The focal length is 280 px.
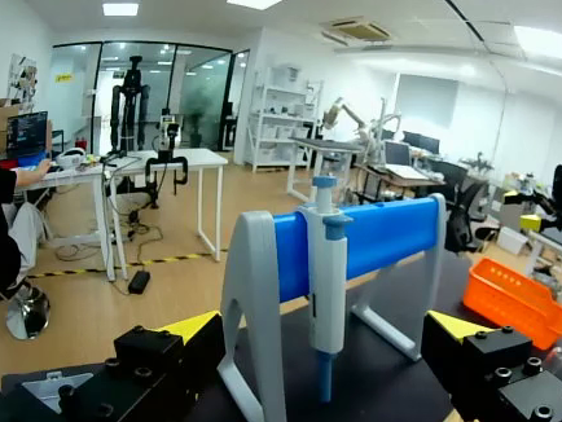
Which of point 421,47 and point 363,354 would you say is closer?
point 363,354

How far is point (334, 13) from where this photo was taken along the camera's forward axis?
3017 millimetres

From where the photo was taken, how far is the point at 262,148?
4.57 metres

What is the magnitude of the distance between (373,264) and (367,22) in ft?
13.13

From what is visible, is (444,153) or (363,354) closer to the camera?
(363,354)

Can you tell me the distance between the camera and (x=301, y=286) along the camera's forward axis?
0.712 ft

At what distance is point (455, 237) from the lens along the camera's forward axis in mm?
1525

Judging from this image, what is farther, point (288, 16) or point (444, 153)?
point (444, 153)

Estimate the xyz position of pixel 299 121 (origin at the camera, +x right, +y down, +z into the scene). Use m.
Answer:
(0.306, -1.608, 4.735)

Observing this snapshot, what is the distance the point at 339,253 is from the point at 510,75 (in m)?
4.75

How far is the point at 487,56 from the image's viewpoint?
253.7 centimetres

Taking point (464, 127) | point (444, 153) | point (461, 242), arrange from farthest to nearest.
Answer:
1. point (444, 153)
2. point (464, 127)
3. point (461, 242)

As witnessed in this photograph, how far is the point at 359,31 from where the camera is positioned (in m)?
3.45

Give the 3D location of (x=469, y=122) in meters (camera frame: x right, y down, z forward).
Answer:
(3.561, -1.765, 4.201)

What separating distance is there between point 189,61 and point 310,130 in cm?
287.3

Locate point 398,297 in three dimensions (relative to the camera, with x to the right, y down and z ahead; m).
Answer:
(0.256, 0.193, 0.551)

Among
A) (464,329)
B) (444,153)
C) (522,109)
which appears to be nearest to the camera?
(464,329)

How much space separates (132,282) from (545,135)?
5.81 meters

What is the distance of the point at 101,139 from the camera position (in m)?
4.38

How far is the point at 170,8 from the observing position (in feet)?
10.30

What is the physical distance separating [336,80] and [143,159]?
14.680 feet

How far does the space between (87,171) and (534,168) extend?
5.74m

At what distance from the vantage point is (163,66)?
453.6 cm
